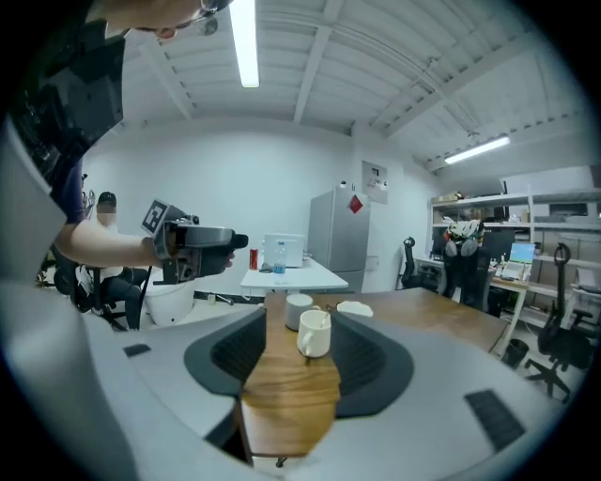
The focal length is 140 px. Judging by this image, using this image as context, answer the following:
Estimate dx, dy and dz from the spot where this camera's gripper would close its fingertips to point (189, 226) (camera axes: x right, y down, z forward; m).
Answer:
(-0.172, -0.073, 0.089)

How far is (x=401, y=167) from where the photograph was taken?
1.956 m

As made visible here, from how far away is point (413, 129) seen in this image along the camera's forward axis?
1592 mm

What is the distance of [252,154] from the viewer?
5.619 ft

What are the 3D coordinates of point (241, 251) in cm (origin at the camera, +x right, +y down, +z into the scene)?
(-74.9, 16.1, 175.7)

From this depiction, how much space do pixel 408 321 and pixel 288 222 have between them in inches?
63.36

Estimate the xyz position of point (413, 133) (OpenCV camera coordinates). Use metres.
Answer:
(1.956, -1.803, 1.696)

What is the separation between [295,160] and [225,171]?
0.956m

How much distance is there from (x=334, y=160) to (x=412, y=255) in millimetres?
2217

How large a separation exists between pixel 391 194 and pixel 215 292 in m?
2.950

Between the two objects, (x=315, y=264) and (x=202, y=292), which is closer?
(x=315, y=264)

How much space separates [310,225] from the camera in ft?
5.883

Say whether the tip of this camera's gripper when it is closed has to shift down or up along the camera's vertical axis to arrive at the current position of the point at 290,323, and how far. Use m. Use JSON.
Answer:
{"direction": "down", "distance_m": 0.204}

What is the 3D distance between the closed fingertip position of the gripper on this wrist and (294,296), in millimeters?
369

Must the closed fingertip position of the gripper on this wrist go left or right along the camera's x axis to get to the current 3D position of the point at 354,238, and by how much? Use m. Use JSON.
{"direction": "right", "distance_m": 0.579}

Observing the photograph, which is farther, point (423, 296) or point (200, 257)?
point (423, 296)

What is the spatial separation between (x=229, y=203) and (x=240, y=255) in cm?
68.7

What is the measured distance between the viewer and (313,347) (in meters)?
0.278

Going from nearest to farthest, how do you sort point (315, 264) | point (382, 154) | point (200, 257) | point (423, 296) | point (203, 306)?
point (200, 257), point (423, 296), point (315, 264), point (203, 306), point (382, 154)

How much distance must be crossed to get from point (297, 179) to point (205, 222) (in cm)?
134.6

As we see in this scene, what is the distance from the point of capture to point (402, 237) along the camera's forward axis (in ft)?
6.671

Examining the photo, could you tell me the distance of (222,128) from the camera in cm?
160.9

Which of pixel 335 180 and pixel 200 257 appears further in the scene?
pixel 335 180

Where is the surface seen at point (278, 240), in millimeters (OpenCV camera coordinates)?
(-155, 8, 1030)

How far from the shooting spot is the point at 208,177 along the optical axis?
1.626 metres

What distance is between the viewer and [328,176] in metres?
1.896

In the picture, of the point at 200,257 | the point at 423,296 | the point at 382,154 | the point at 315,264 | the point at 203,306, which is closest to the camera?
the point at 200,257
